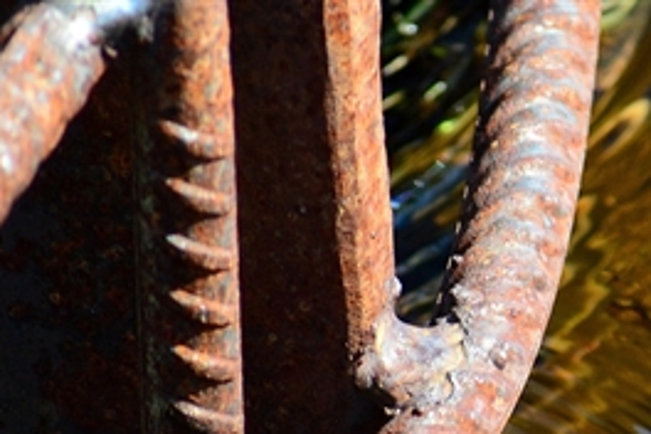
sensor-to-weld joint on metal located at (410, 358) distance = 424 millimeters
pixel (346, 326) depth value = 430 millimeters
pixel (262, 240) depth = 425 millimeters
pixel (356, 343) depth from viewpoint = 431 millimeters
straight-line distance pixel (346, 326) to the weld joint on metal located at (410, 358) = 14 millimeters
